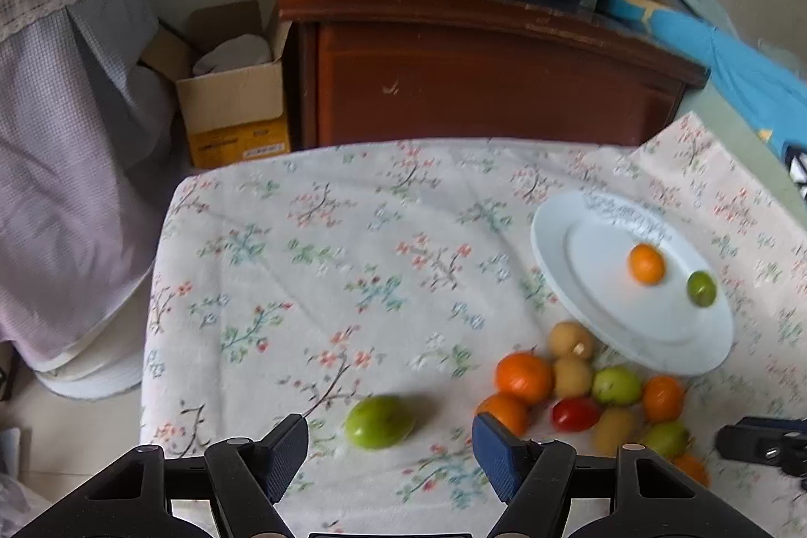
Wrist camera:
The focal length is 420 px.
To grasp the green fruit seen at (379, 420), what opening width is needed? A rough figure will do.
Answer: Approx. 3 centimetres
